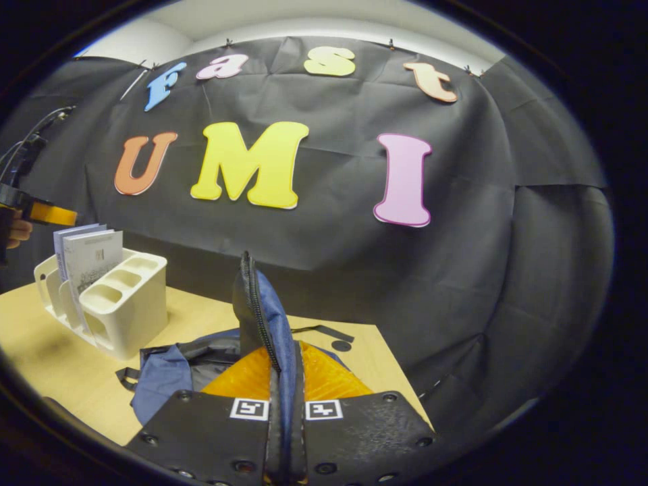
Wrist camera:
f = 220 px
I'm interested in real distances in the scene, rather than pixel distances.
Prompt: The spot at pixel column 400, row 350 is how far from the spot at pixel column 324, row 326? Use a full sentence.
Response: distance from the spot at pixel column 324, row 326 to the spot at pixel column 400, row 350 is roughly 302 mm

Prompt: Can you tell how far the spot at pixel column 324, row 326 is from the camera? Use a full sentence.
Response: The camera depth at the spot at pixel column 324, row 326 is 633 mm.

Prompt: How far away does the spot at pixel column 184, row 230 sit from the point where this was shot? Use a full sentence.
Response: The camera's distance to the spot at pixel column 184, row 230 comes out to 608 mm.

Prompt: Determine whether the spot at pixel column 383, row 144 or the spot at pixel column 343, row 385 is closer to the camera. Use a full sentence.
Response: Between the spot at pixel column 383, row 144 and the spot at pixel column 343, row 385, the one that comes first in depth is the spot at pixel column 343, row 385.

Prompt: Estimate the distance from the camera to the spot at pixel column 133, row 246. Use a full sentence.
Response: The z-distance from the camera to the spot at pixel column 133, row 246 is 604 mm.

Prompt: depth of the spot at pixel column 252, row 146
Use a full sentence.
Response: The z-distance from the camera to the spot at pixel column 252, row 146 is 595 mm.

